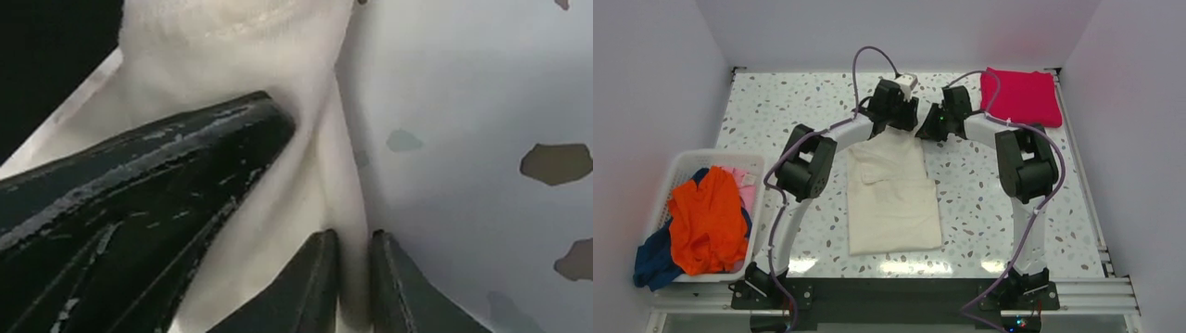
Question: Along the direction of approach, how far does the cream shirt at (263, 7) lie ahead of the tips? Answer in a sentence.
Answer: Looking down the gripper's axis, the fingertips are behind the cream shirt at (263, 7) by 1.7 centimetres.

Question: Where does the cream shirt at (263, 7) sit laterally compared with the fingertips? Answer in a sentence.
Answer: Relative to the jaws, the side-to-side position of the cream shirt at (263, 7) is 1.6 centimetres left.

